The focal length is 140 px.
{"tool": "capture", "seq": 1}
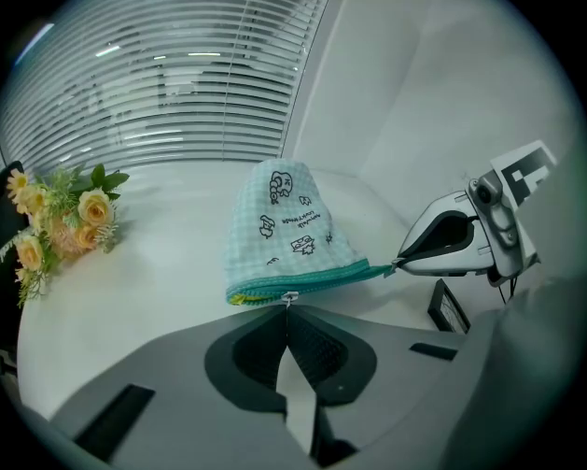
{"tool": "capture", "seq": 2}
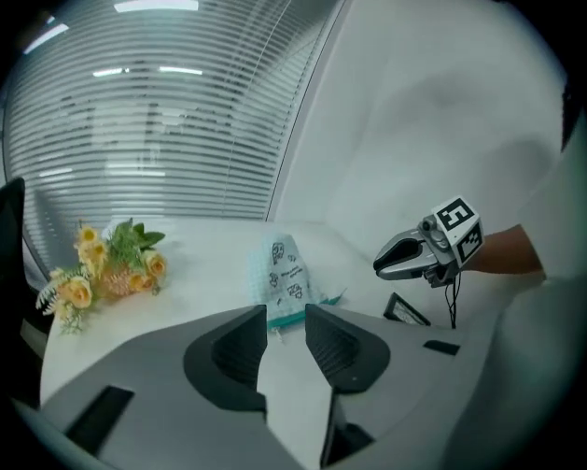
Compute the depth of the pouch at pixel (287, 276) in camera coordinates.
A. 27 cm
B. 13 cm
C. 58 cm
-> A.
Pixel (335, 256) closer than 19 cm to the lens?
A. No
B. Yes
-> A.
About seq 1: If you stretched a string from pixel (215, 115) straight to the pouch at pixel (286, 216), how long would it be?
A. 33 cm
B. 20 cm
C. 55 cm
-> A.
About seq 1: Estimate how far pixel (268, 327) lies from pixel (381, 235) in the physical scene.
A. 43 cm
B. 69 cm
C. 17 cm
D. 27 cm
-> D.
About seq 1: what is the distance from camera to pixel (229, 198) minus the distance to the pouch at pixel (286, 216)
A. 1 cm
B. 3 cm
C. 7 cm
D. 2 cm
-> C.
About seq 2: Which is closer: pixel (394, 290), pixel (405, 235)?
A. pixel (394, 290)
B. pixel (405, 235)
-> B.
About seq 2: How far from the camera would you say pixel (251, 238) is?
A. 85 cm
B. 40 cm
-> B.
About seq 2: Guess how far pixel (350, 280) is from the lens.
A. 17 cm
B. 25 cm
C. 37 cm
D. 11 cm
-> C.
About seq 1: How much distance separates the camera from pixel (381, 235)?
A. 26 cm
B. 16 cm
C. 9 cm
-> A.
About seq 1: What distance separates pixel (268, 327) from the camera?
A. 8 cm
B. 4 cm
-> A.
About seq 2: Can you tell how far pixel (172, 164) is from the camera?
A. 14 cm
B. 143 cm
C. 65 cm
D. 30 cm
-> D.
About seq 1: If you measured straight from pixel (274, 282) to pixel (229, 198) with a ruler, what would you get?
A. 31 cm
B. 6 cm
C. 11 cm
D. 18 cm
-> D.
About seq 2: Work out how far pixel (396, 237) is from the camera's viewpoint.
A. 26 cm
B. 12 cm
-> A.
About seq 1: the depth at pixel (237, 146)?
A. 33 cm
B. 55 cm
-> A.
